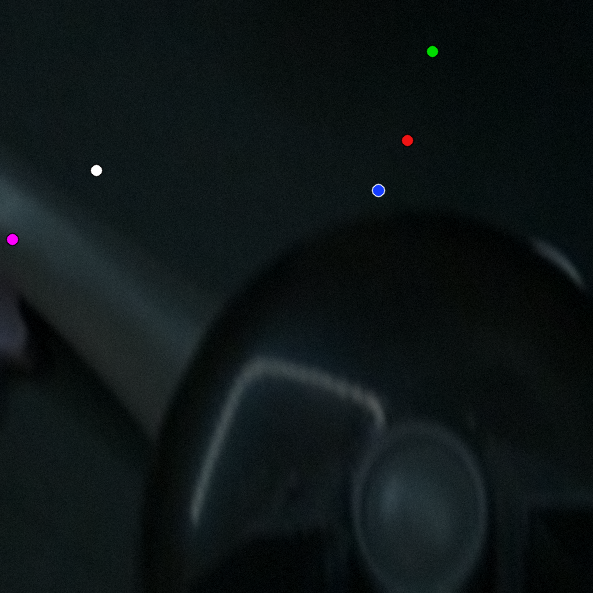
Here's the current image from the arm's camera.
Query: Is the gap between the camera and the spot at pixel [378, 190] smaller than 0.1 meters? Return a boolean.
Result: False
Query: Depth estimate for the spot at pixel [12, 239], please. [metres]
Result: 0.189
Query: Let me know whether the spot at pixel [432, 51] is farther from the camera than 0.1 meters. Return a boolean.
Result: True
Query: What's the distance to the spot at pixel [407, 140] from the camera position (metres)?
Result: 0.216
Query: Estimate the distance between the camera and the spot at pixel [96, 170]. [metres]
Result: 0.222
